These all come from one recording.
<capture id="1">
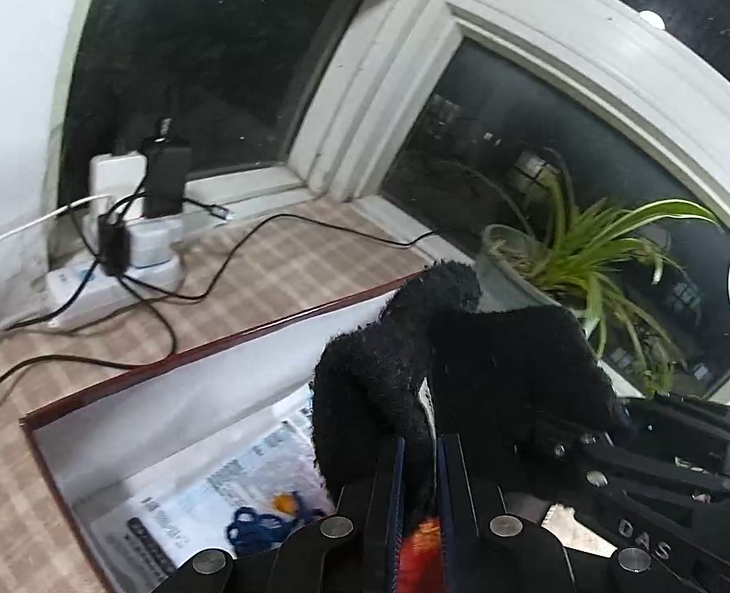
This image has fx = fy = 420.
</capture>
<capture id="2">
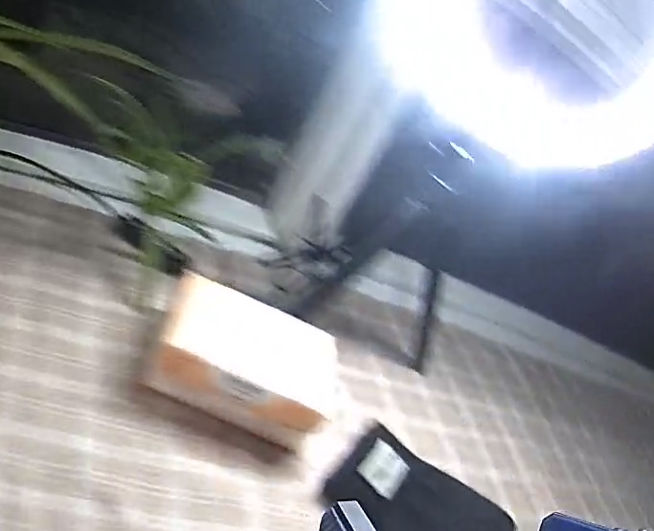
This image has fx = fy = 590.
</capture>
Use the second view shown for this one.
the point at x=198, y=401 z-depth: 32.8 cm
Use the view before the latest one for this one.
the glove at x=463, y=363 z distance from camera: 15.8 cm
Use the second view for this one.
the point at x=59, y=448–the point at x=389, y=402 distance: 25.7 cm
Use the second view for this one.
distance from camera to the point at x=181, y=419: 32.6 cm
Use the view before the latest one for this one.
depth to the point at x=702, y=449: 11.7 cm
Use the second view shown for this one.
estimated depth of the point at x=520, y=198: 61.8 cm
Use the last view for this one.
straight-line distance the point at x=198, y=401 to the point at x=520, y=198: 43.6 cm
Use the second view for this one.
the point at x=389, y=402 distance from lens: 44.6 cm
